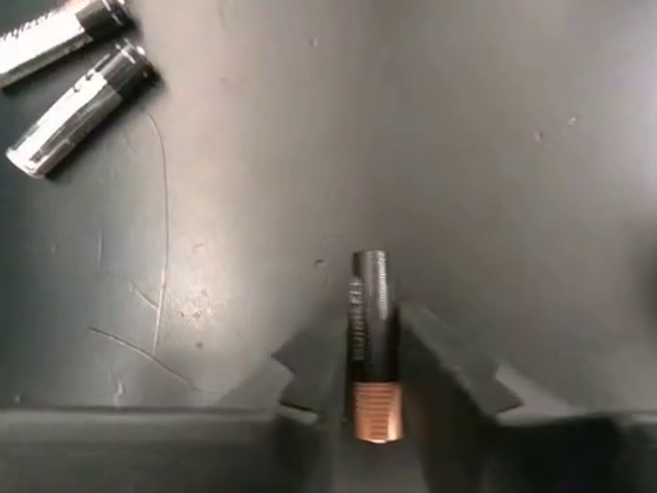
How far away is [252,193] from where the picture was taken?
108mm

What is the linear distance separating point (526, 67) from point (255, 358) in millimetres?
97

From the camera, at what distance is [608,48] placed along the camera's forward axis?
10.9 centimetres

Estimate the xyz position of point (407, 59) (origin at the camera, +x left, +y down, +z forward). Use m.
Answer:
(-0.020, -0.047, 0.111)

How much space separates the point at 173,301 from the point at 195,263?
0.010m

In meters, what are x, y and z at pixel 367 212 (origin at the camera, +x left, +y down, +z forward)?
(-0.009, -0.008, 0.107)

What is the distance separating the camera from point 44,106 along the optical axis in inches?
4.46

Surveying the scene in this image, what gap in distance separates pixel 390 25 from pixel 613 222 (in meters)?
0.073

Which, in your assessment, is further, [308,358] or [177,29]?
[177,29]

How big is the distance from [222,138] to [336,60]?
0.035 metres

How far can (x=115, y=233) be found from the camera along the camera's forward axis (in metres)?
0.109

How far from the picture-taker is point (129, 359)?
10.4 cm

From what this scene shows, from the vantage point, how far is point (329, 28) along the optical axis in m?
0.113

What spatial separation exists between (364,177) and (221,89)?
42mm

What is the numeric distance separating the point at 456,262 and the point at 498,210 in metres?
0.016

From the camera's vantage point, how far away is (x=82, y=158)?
111 millimetres

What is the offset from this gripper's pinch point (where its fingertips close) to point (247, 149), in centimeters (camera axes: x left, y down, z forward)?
(3.1, -4.4, 0.0)

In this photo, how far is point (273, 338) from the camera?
0.104 metres

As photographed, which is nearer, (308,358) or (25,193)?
(308,358)

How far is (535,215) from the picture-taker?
10.5cm

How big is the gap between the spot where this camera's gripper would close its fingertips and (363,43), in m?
0.071

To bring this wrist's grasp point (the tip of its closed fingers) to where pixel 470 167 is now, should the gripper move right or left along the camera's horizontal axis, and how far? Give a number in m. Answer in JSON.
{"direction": "right", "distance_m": 0.024}

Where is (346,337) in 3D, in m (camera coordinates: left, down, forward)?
(-0.004, 0.019, 0.092)
